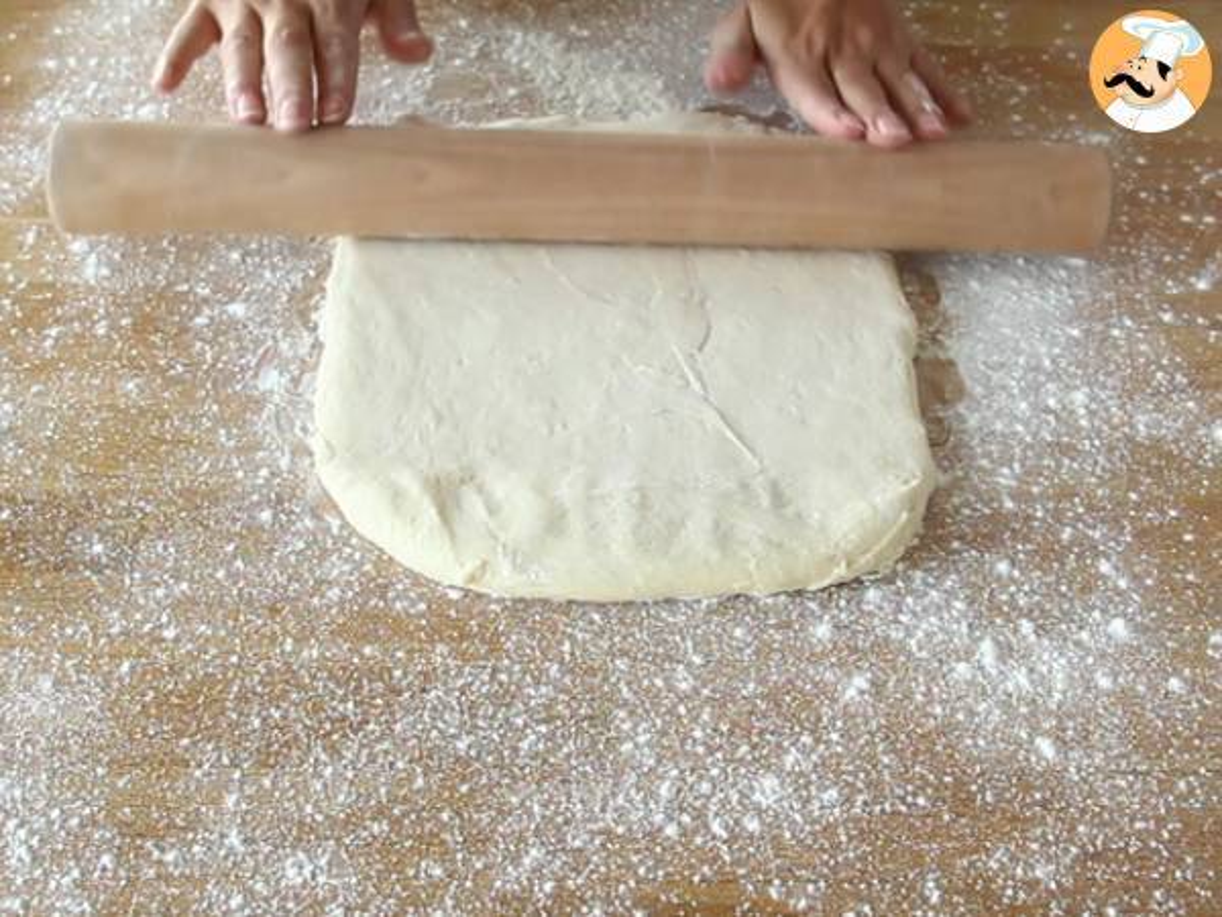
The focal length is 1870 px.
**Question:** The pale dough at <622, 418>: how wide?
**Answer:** Just about 23.2 centimeters.

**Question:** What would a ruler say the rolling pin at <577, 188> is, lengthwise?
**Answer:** Around 41.8 centimeters long.

